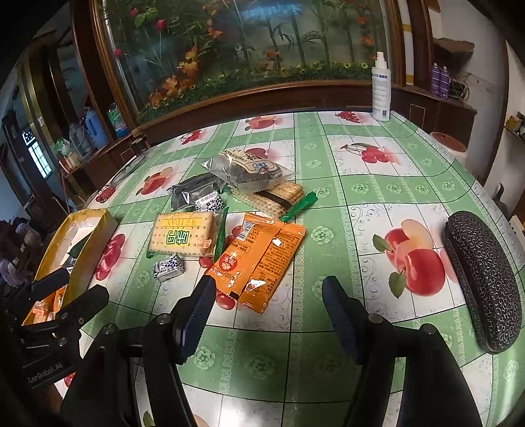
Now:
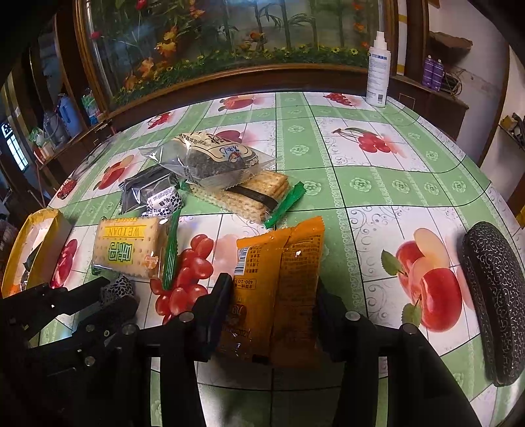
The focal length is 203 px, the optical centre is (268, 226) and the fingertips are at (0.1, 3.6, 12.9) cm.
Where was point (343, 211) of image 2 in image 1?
[345, 208]
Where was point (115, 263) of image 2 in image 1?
[173, 246]
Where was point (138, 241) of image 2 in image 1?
[195, 229]
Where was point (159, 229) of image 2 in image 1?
[212, 220]
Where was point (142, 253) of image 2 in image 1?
[198, 238]
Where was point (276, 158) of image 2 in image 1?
[295, 171]
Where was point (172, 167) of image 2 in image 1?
[219, 174]
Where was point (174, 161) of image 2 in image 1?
[220, 170]
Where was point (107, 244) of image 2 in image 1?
[165, 232]
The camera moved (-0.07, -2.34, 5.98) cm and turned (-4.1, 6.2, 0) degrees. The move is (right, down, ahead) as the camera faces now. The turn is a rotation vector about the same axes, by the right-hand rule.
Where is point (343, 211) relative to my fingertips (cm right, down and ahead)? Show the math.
Same point in image 1: (345, 208)
Lens distortion: too large to triangulate
Depth ~ 16.3 cm
Right of the camera ~ 6.4 cm
Down from the camera ~ -1.3 cm
From the fingertips = (right, down, depth) - fingertips = (6.4, -1.3, 16.3) - (0.1, 3.6, 12.9) = (6.3, -4.9, 3.4) cm
Is that point where the fingertips would close? no
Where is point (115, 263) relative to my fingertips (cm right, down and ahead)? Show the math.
Same point in image 1: (173, 246)
Lens distortion: too large to triangulate
Depth ~ 12.9 cm
Right of the camera ~ -12.4 cm
Down from the camera ~ 3.1 cm
From the fingertips = (right, down, depth) - fingertips = (-12.4, 3.1, 12.9) - (0.1, 3.6, 12.9) = (-12.5, -0.5, 0.0) cm
Is that point where the fingertips would close? no
